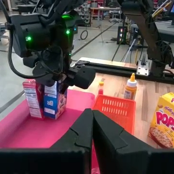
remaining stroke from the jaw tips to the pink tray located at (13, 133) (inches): 9.8
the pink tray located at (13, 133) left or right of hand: left
